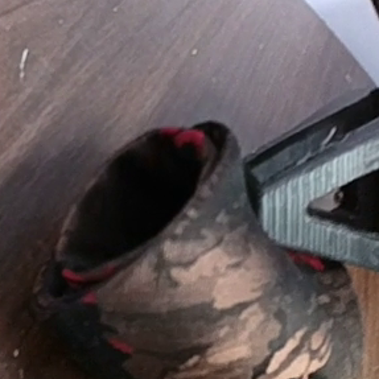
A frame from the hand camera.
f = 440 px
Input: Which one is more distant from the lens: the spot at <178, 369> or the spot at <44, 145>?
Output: the spot at <44, 145>
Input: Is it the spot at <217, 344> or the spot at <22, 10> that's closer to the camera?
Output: the spot at <217, 344>
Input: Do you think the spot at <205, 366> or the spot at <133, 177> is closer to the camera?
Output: the spot at <205, 366>
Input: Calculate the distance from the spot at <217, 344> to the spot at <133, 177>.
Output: about 5.4 centimetres
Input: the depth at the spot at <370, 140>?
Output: about 11.8 centimetres
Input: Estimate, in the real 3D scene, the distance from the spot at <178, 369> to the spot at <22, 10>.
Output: about 14.5 centimetres
